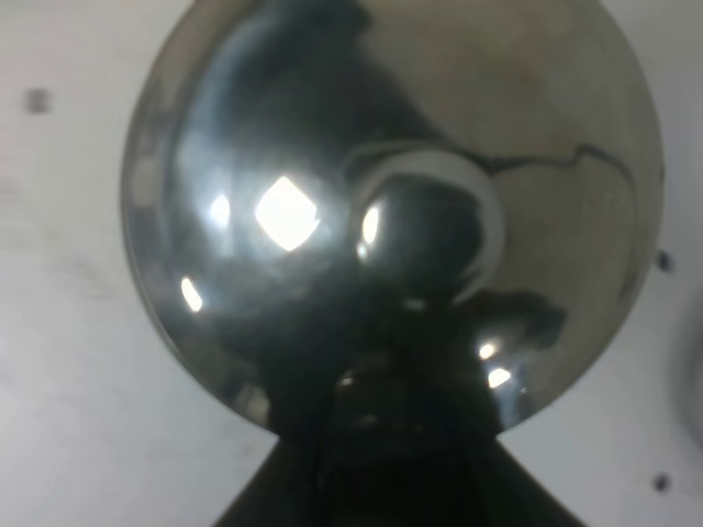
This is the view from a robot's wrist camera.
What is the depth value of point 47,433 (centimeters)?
Depth: 28.0 cm.

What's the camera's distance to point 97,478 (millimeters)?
Somewhere near 283 mm.

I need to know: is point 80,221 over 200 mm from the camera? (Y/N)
Y.

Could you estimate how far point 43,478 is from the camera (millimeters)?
About 281 mm.

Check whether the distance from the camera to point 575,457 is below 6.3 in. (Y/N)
N.

